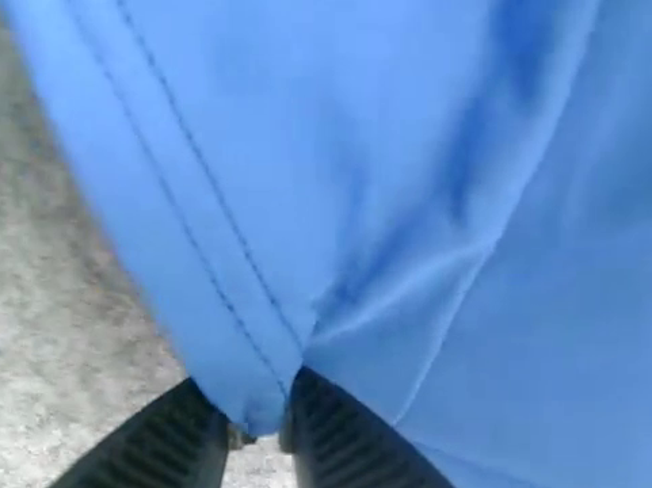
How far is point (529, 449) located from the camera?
0.150 metres

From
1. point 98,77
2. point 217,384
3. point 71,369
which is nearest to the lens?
point 98,77

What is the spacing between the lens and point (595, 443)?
0.479ft

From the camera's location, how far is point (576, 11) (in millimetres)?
100

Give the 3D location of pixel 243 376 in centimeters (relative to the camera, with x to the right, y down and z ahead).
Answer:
(-1.7, 2.6, 12.1)

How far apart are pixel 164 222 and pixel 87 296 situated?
0.154 ft

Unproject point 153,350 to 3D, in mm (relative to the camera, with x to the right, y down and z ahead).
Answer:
(-44, 27, 153)

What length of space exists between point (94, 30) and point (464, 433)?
0.118 m

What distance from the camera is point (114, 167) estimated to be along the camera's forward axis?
0.344 ft

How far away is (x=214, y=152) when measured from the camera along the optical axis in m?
0.108

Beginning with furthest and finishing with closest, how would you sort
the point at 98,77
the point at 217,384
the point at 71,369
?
1. the point at 71,369
2. the point at 217,384
3. the point at 98,77

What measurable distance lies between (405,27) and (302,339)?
6.3cm

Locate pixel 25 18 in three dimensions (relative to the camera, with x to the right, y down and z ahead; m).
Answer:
(-0.046, -0.035, 0.094)

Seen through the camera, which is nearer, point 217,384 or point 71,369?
point 217,384

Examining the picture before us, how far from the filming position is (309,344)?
12.9cm

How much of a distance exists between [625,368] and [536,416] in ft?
0.075

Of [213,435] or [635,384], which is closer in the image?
[213,435]

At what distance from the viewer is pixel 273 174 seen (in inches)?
4.37

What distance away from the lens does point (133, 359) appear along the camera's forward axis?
155 mm

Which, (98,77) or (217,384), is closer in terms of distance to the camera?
(98,77)

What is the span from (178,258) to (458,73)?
0.196 ft

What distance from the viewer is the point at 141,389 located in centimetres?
16.0
